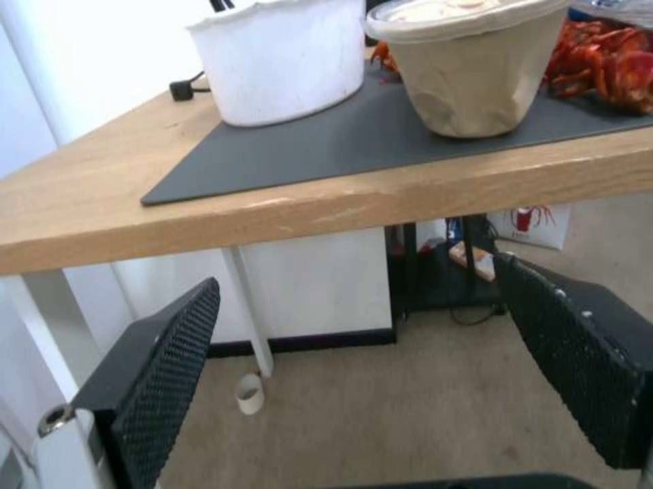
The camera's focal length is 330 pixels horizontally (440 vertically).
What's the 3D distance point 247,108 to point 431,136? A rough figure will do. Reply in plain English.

About 199 millimetres, straight-line.

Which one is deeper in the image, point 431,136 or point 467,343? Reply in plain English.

Point 467,343 is farther.

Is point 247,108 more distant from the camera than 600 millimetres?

No.

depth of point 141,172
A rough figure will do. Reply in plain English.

Around 331 millimetres.

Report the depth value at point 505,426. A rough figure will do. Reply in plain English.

889 millimetres or so.

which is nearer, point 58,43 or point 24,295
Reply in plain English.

Point 24,295 is nearer.

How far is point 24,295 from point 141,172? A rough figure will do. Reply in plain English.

Looks like 201 millimetres.

